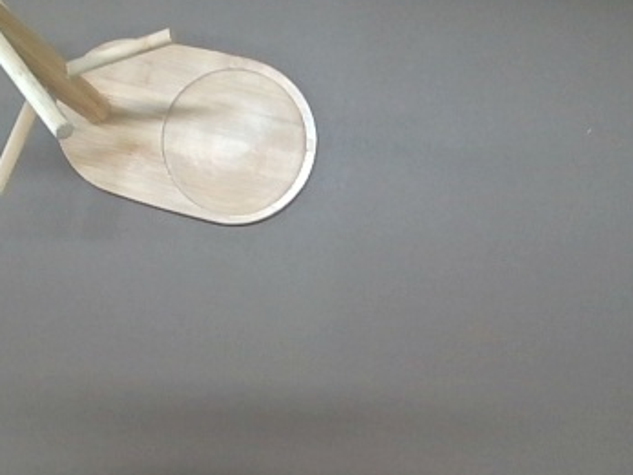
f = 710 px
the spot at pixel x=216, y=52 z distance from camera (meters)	0.594
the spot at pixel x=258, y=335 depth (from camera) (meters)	0.597
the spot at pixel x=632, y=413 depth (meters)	0.613
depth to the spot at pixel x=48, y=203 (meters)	0.591
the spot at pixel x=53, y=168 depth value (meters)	0.592
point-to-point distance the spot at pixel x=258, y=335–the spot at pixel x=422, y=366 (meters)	0.142
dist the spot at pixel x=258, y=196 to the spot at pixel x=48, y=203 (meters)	0.179
